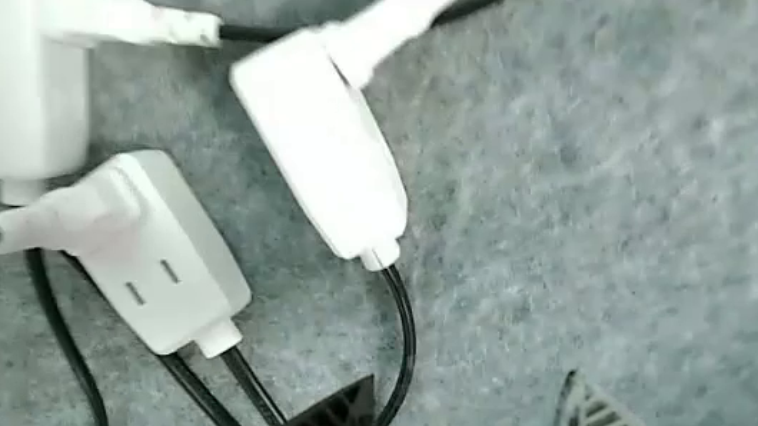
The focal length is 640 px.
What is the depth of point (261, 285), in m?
0.183
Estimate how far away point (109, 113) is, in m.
0.175
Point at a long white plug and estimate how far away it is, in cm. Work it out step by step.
Position in the image: (130, 220)
Endpoints: (101, 292), (174, 163)
Size in the image = √((174 - 101)² + (292 - 163)²) = 148 px
Actual size ≈ 3.8 cm
Distance from the camera = focal length · actual size / size in the image = 640 · 3.8 / 148 = 16.4 cm
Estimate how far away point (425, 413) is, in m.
0.188
